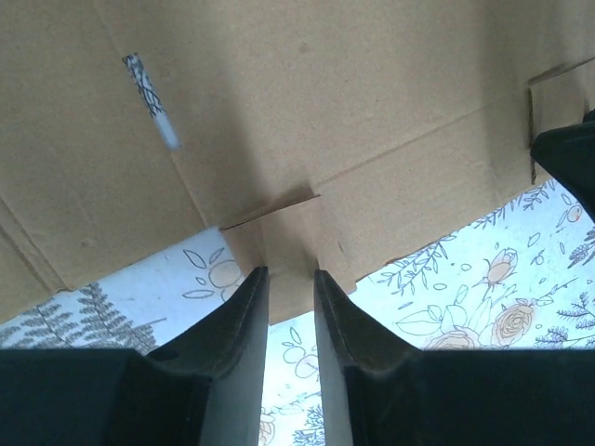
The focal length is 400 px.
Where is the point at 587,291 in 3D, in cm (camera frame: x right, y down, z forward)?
(16.3, 3.8, 22.1)

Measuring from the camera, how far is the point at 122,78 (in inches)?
4.65

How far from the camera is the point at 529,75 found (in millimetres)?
160

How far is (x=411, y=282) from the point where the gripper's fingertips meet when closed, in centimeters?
6.1

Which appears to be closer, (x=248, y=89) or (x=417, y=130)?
(x=248, y=89)

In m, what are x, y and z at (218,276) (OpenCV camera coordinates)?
(-0.030, 0.020, 0.151)

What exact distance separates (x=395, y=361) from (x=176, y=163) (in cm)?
9.5

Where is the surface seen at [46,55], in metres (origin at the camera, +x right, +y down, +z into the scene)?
(-0.070, -0.047, 0.111)

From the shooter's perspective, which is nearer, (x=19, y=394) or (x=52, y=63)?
(x=19, y=394)

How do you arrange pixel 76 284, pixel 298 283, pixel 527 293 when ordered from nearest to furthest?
pixel 76 284 < pixel 298 283 < pixel 527 293

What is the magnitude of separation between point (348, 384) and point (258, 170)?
0.299 feet

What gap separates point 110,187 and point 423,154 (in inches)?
4.50

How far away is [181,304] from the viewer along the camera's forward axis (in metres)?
0.150

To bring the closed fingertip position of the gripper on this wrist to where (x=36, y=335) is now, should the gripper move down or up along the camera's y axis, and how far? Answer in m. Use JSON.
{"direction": "down", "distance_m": 0.019}

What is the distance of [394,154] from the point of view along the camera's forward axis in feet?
0.503

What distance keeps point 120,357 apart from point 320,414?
6.95 inches

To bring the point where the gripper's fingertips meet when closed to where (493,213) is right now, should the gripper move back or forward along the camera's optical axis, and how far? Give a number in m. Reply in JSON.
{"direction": "forward", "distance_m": 0.032}

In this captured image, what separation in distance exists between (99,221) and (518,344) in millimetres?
216

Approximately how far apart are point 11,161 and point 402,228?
0.138 meters

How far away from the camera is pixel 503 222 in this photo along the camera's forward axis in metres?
0.185

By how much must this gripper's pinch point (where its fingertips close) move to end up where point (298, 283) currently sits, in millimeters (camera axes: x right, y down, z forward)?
(2, 4, 10)

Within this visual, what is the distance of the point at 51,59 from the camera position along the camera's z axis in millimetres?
112

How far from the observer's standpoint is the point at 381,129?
0.486 ft

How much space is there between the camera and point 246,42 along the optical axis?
125 millimetres

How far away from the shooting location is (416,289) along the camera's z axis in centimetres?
18.2

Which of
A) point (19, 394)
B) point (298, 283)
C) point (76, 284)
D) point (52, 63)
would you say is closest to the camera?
point (19, 394)

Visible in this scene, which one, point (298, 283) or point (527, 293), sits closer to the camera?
point (298, 283)
